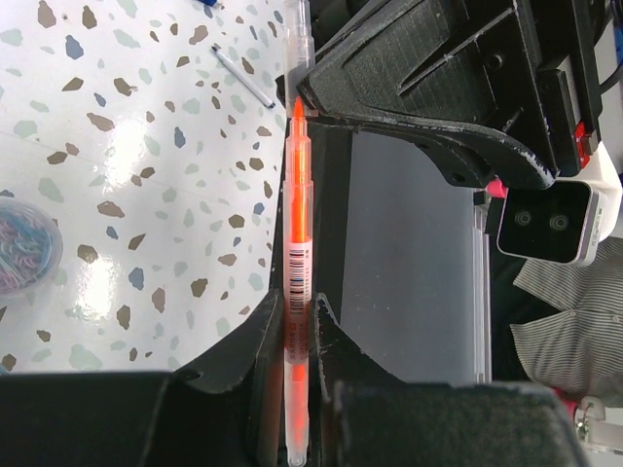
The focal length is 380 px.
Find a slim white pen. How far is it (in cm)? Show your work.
Location: (226, 60)
Endpoints: (212, 46), (272, 107)
Apparent size = √((272 − 212)² + (107 − 46)²) = 86 px
True size ≈ 8.7 cm
Depth = focal length × true size ÷ apparent size = 380 × 8.7 ÷ 86 = 38.4 cm
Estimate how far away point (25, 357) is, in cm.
25.6
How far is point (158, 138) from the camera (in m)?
0.340
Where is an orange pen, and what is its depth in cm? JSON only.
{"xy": [297, 184], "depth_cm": 11.9}
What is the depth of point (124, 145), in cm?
31.8
